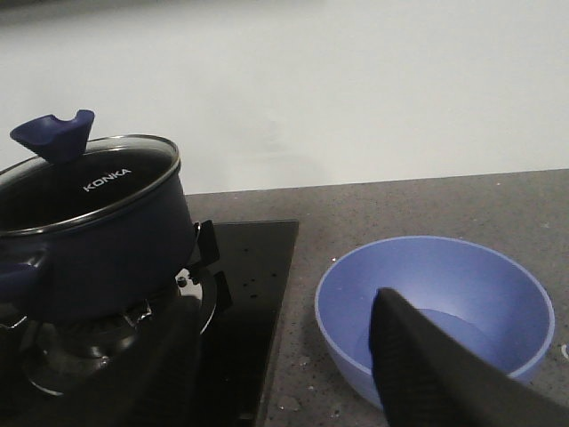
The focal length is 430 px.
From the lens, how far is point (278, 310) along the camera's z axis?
15.78 inches

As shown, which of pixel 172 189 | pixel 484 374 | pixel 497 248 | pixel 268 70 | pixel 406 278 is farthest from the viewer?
pixel 268 70

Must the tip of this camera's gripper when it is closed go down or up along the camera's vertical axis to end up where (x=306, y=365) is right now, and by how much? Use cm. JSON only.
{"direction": "down", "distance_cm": 9.6}

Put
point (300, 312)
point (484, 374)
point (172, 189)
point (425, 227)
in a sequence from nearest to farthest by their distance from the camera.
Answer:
point (484, 374) < point (172, 189) < point (300, 312) < point (425, 227)

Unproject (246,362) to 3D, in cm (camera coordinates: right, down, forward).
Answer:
(-3.3, 12.8, 35.2)

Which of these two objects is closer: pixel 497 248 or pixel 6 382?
pixel 6 382

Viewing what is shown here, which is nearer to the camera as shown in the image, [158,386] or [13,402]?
[158,386]

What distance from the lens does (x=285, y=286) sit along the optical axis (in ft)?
1.42

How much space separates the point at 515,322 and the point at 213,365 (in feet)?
0.75

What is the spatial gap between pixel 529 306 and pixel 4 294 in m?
0.33

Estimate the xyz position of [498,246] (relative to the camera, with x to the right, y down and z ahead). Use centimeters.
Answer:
(21.3, 4.3, 44.5)

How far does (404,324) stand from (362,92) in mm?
485

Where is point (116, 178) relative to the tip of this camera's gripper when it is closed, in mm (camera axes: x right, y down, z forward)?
(-128, -51, 205)

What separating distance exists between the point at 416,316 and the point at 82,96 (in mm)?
612

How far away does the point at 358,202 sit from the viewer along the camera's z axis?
562 millimetres

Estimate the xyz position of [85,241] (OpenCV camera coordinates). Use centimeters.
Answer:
(-13.6, 2.5, 29.5)

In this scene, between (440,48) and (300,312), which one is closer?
(300,312)

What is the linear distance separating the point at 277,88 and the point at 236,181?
15.2cm

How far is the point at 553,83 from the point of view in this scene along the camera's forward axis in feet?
1.67

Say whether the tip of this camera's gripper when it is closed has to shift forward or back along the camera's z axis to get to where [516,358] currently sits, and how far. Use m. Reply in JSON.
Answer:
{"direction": "forward", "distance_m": 0.169}

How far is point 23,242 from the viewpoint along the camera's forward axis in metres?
0.29

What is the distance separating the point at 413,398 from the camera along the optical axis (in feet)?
0.28

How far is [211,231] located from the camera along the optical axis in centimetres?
44.9

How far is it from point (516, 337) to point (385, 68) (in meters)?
0.34

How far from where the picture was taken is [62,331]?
35.4 cm

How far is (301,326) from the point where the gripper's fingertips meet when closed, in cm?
28.0

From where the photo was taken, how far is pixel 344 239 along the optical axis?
49.6cm
